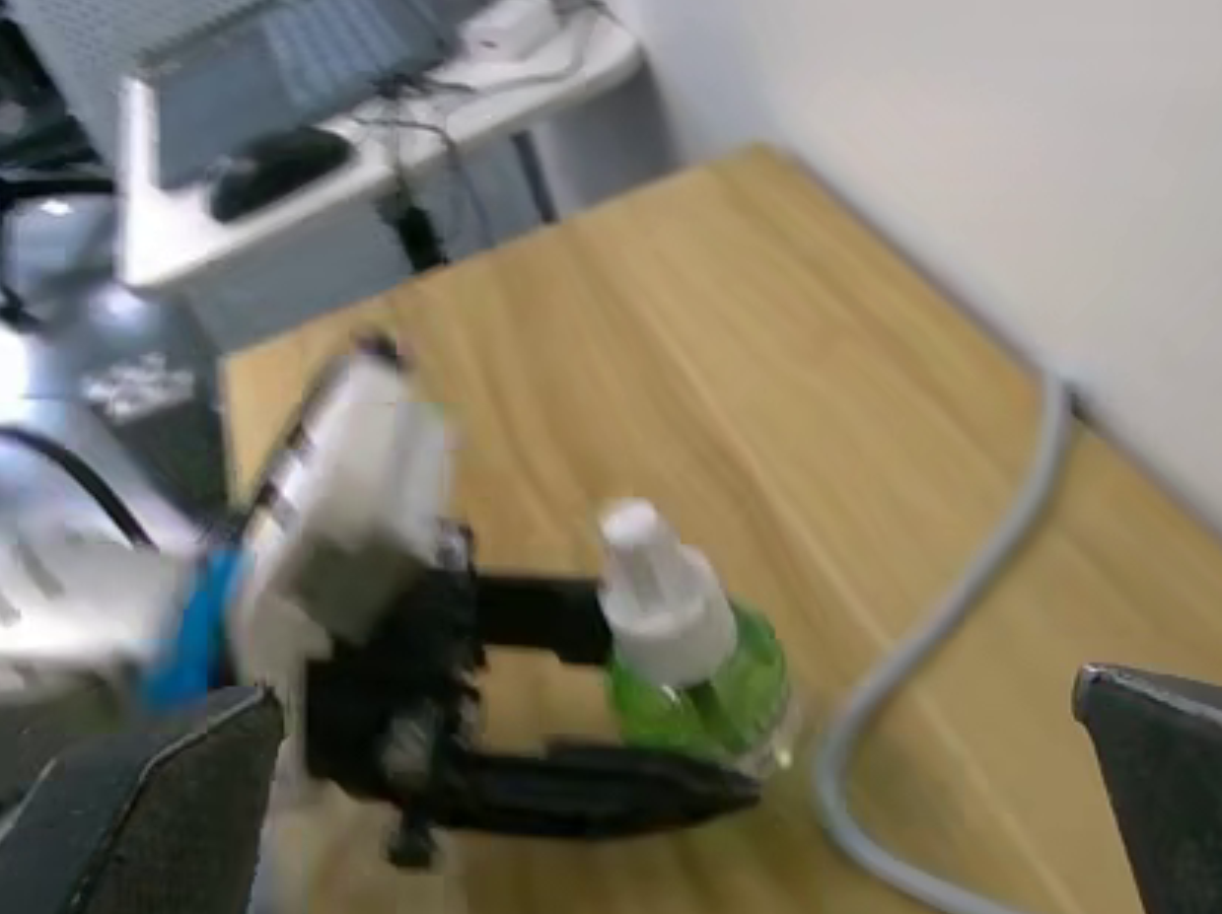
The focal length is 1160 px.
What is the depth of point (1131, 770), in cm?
9.5
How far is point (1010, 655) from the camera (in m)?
0.329
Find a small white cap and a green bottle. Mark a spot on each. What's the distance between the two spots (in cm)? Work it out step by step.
Small white cap: pixel (661, 593), depth ≈ 30.0 cm
Green bottle: pixel (699, 672), depth ≈ 31.4 cm
Offset across the image ≈ 2.4 cm
Depth offset = 31.4 − 30.0 = 1.4 cm
Distance = √(offset across the image² + depth offset²) = √(2.4² + 1.4²) = 2.8 cm
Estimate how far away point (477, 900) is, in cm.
31.9
